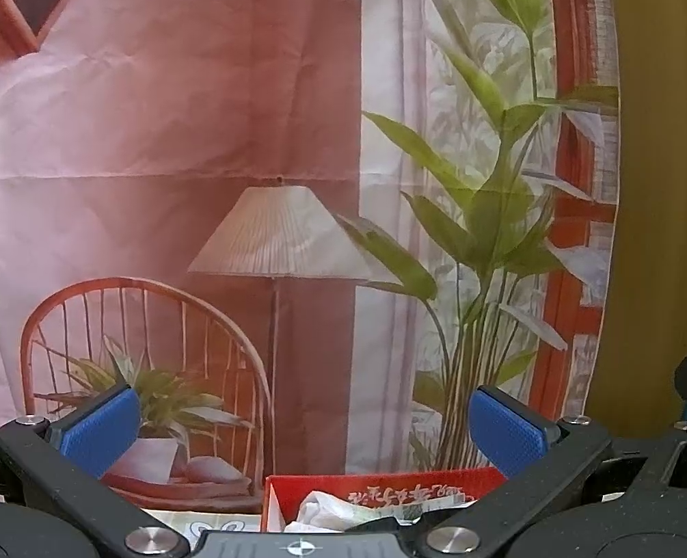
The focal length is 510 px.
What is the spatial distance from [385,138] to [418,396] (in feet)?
1.25

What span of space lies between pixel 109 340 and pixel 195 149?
317 mm

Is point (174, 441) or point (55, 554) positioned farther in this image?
point (174, 441)

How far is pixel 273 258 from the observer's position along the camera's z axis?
0.69 metres

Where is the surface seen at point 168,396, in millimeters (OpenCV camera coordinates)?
(-267, 184, 738)

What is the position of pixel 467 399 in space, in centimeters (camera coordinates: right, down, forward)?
(19.2, 18.5, 75.3)

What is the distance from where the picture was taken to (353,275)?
2.311 ft

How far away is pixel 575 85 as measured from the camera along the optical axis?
0.65 m

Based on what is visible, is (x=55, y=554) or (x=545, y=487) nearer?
(x=55, y=554)

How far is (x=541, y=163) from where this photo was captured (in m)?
0.68

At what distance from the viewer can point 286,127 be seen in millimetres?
653

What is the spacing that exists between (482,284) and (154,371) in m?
0.51

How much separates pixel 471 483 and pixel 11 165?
78.5cm

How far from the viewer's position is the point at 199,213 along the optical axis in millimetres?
675

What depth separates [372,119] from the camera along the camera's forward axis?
655 mm

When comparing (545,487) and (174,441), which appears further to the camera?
(174,441)

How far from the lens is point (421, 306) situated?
0.72m

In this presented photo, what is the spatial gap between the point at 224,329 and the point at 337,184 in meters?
0.26

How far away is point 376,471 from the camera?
0.78 metres

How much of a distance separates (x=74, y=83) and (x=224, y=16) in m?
0.24

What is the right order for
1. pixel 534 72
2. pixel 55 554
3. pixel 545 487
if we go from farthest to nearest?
pixel 534 72 > pixel 545 487 > pixel 55 554

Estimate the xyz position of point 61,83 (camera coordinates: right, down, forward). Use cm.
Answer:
(-40.6, -28.5, 61.7)

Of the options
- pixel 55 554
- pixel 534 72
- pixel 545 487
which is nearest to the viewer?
pixel 55 554
